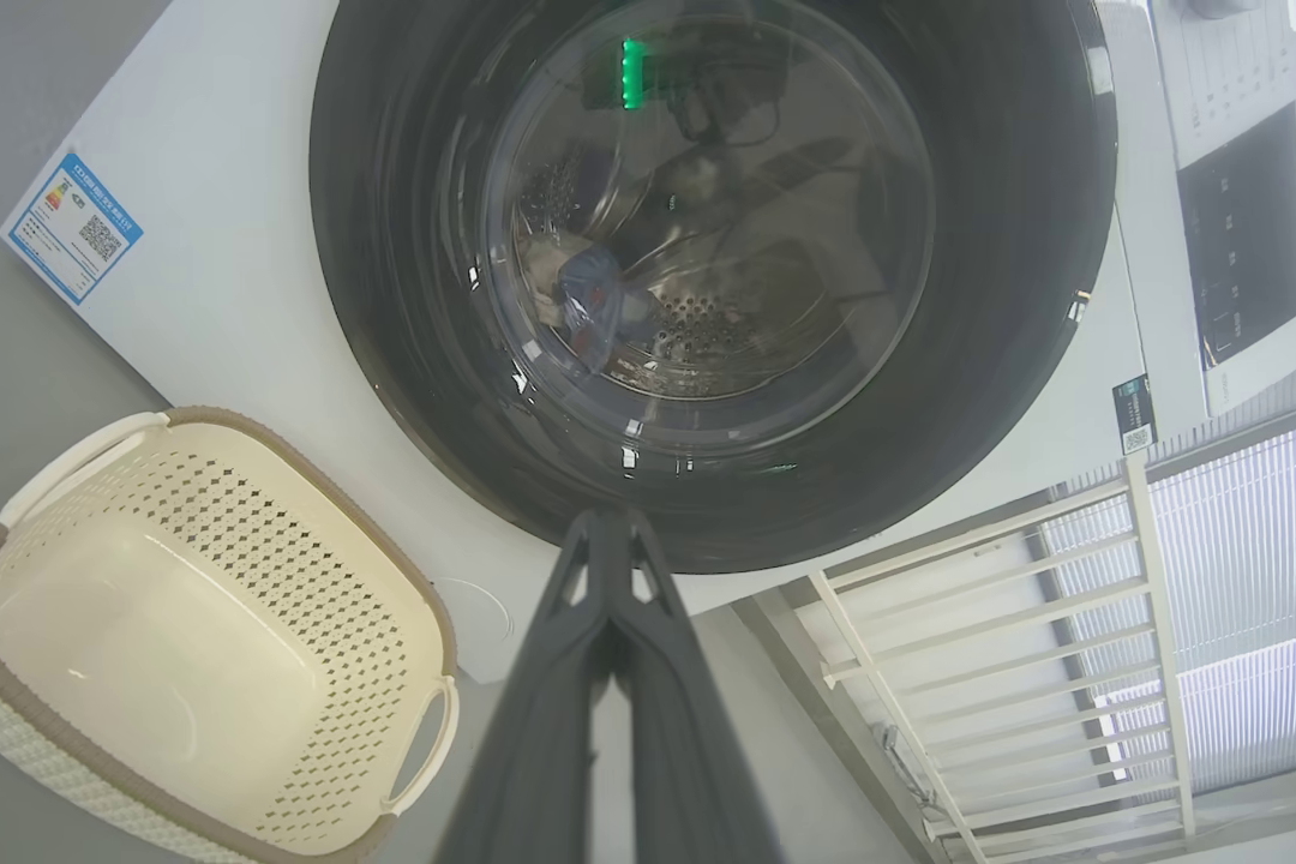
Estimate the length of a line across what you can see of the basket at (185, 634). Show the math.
Physical span ≈ 28.5 cm
Opposite edges: (18, 493), (396, 814)
Span in pixels = √((396 − 18)² + (814 − 493)²) = 496 px
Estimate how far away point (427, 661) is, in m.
0.471
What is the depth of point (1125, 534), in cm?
138.7
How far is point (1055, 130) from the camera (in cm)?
29.6
